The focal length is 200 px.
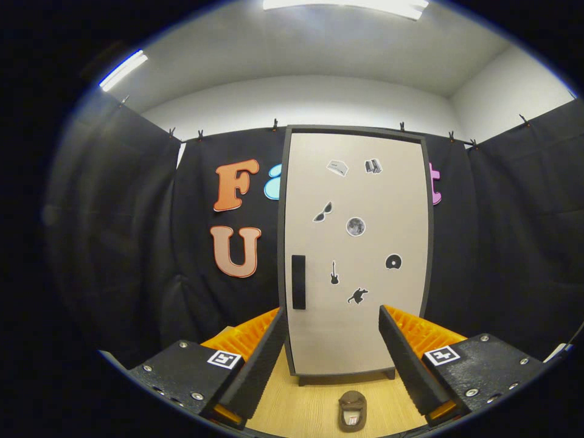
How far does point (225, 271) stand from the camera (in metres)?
1.04

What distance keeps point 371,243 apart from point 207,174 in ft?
3.66

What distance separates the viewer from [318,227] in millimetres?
441

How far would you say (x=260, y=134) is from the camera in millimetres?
1153

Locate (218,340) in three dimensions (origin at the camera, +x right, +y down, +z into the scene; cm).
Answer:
(-5.2, 8.6, 9.7)

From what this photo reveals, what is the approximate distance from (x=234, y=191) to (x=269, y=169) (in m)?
0.24

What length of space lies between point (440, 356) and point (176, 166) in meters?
1.57

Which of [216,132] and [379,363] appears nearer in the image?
[379,363]

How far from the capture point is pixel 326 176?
45.1 centimetres

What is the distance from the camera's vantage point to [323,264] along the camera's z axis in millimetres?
432

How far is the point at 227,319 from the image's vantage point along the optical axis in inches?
41.17

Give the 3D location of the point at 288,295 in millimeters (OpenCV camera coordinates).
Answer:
(-15, 201, 429)

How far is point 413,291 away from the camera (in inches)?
15.63

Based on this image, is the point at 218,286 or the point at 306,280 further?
the point at 218,286

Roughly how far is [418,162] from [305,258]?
40.1 cm

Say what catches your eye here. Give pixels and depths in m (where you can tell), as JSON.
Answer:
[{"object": "cabinet", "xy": [356, 131], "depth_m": 0.455}, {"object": "dark vertical handle", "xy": [298, 281], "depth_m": 0.413}, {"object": "light wooden floor", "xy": [300, 407]}]

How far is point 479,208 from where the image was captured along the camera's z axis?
770 mm

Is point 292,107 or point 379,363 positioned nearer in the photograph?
point 379,363
